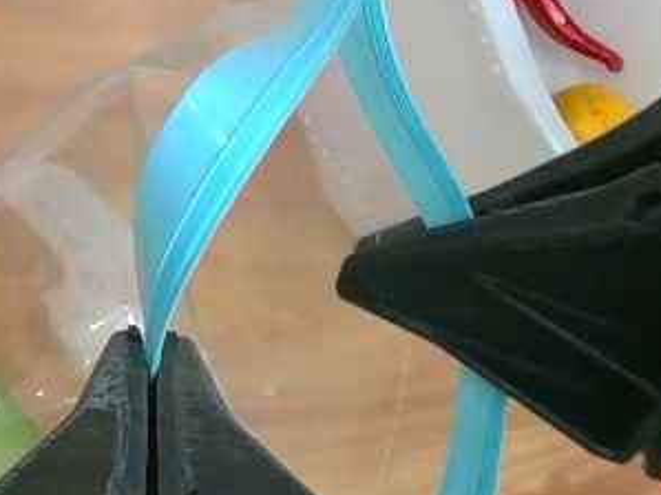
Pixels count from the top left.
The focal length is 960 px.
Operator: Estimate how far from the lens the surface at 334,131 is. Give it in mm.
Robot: That's 434 millimeters.
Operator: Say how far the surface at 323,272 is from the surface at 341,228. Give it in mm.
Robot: approx 27 millimeters
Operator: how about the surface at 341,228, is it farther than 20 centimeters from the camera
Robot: yep
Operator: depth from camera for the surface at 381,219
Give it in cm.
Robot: That's 43.1 centimeters.
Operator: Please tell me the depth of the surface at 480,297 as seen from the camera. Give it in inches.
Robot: 9.2 inches from the camera.
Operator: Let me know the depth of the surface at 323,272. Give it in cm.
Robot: Around 46.2 centimeters.
